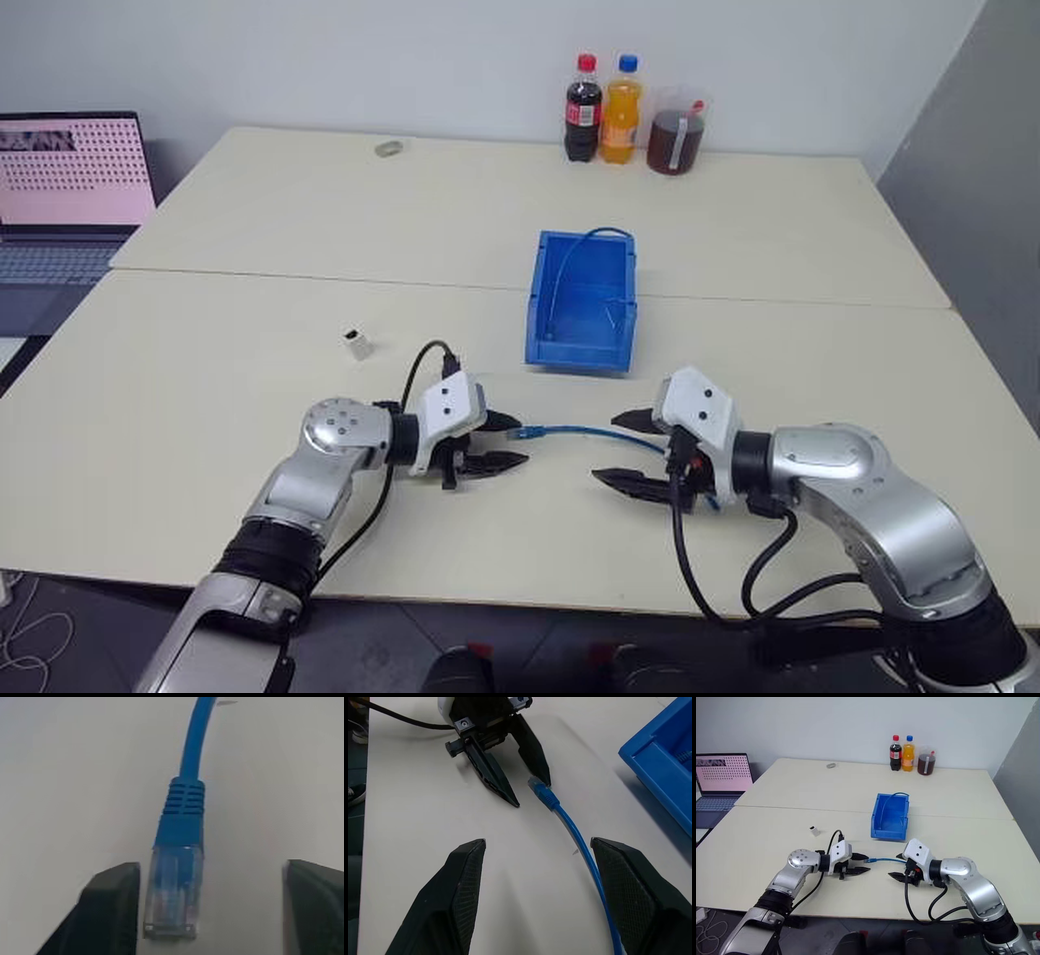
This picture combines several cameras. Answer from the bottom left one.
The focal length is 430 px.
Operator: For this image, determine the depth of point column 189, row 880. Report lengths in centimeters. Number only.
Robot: 9.6
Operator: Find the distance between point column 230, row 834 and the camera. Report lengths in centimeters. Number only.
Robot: 11.0
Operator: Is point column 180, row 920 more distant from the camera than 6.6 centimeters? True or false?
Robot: True.
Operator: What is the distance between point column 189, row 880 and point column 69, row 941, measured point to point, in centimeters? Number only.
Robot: 3.4
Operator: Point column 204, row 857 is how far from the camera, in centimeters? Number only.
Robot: 10.7
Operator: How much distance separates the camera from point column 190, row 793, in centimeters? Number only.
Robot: 10.8
